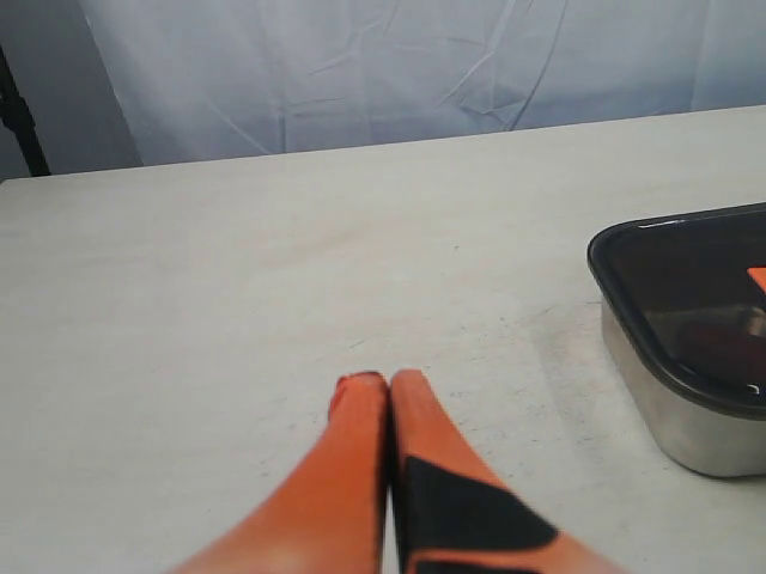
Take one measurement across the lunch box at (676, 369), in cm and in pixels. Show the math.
Actual span ≈ 14.9 cm
Endpoints: (676, 215), (676, 462)
Span in pixels = 462 − 215 = 247 px
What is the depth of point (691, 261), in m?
0.359
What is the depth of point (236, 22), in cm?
66.7
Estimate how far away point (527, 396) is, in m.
0.351
